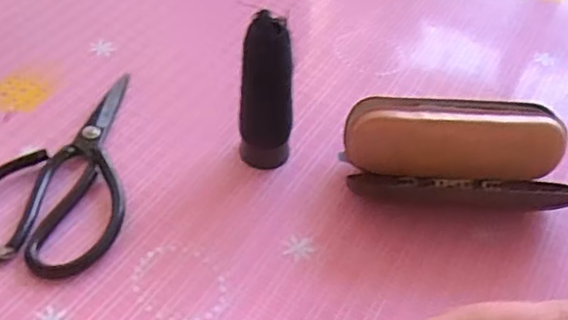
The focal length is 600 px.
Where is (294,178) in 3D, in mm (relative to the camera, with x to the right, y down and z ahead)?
(7, 14, 443)

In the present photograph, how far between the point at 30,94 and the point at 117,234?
16.6 centimetres

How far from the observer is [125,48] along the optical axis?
535mm

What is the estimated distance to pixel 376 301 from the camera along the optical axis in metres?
0.387

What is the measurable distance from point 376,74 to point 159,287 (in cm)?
27.0

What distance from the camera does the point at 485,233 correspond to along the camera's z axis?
1.387 ft

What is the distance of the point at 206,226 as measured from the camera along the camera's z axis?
1.363 feet

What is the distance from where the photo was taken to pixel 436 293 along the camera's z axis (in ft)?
1.296

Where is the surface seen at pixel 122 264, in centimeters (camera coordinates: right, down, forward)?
(-10.7, 6.9, 39.1)

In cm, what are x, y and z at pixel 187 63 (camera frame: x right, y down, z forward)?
(-8.6, -8.7, 53.1)

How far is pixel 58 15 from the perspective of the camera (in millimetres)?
556

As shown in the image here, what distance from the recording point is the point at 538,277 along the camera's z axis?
40.5 centimetres

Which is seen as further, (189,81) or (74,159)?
(189,81)

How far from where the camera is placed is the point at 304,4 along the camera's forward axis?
0.599 m

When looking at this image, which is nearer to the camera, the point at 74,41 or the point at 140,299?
the point at 140,299

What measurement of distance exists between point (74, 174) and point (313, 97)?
20.2cm

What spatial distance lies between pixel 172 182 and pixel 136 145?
0.160ft

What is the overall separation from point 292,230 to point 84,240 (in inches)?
5.59

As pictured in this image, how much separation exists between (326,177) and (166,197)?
0.389 ft

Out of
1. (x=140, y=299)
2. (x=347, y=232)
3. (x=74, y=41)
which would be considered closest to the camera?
(x=140, y=299)

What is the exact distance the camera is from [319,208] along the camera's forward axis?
42.8cm

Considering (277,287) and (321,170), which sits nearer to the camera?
(277,287)

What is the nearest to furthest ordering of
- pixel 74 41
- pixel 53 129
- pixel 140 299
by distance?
pixel 140 299, pixel 53 129, pixel 74 41
